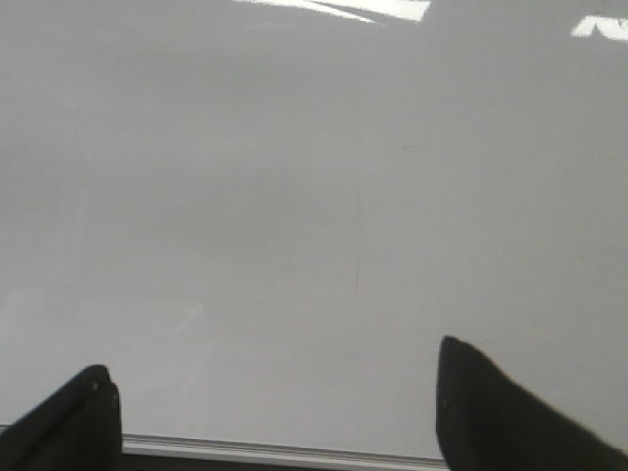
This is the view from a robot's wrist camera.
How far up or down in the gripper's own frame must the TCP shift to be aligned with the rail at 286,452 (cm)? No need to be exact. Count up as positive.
-23
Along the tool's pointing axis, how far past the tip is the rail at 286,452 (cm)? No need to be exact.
26
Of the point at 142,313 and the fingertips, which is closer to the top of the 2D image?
the point at 142,313
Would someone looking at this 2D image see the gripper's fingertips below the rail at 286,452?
no
